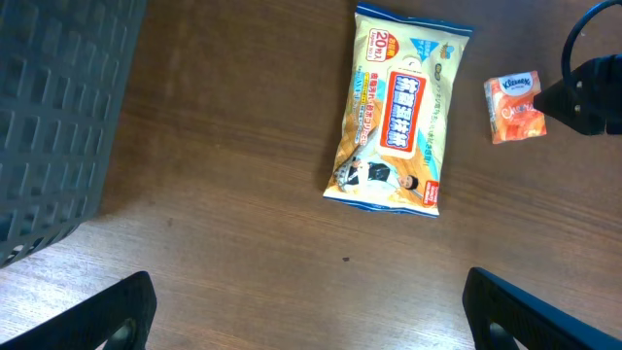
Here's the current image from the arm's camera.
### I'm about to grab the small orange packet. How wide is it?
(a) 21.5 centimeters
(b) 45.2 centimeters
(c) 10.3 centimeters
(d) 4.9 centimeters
d

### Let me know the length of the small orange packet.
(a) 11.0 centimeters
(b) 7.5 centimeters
b

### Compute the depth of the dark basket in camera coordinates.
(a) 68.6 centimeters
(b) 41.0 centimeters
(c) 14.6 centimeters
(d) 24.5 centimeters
d

